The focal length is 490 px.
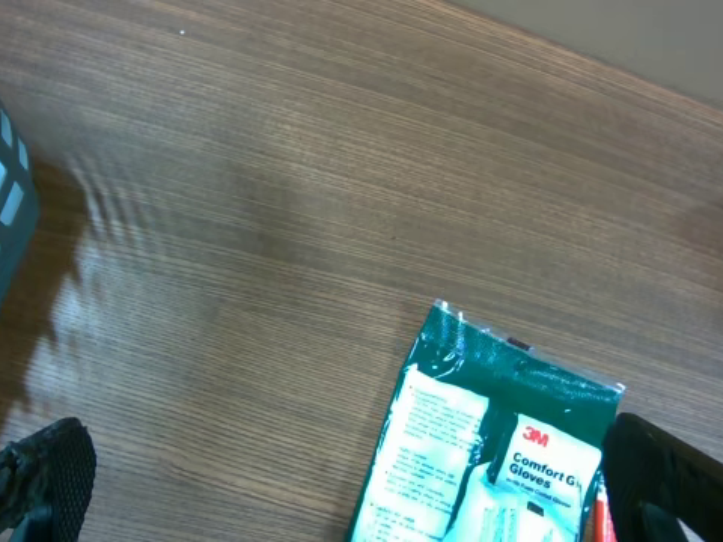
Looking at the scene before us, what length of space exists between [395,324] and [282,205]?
107mm

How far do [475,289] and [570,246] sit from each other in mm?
83

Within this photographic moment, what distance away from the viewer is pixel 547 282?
0.342 m

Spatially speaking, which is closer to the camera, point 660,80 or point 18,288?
point 18,288

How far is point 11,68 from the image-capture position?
31.3 centimetres

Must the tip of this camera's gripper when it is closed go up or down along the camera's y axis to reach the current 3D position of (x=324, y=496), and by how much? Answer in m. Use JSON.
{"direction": "down", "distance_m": 0.094}

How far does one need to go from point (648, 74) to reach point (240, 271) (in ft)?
1.214

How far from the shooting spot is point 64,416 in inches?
10.28

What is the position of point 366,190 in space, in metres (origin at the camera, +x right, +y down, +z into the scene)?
(0.003, -0.055, 0.335)

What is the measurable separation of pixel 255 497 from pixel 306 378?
0.071 m

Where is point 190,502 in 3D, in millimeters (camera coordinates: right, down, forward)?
(-93, 126, 262)

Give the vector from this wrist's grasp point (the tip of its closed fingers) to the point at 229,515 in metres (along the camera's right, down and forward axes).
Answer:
(-0.069, 0.100, 0.168)

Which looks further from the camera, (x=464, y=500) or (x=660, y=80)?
(x=660, y=80)

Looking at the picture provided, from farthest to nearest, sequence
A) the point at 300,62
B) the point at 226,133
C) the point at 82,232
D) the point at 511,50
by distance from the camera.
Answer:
the point at 511,50
the point at 300,62
the point at 226,133
the point at 82,232

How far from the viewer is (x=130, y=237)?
0.972 ft

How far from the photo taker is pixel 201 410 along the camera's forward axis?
0.904ft

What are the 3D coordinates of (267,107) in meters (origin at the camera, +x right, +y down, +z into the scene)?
(-0.066, -0.114, 0.339)

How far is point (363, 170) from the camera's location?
33.9cm

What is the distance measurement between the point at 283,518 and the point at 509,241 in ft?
0.751

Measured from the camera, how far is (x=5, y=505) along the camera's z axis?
0.068 meters

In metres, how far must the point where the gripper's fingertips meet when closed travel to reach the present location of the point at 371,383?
0.208

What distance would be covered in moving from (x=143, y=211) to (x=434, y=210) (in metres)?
0.191

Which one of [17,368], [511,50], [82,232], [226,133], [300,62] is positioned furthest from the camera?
[511,50]

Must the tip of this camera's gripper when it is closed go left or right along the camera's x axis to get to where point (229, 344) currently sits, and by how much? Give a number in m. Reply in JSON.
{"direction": "left", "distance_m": 0.075}

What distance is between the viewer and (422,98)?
365mm

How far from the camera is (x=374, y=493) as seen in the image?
27.1 cm
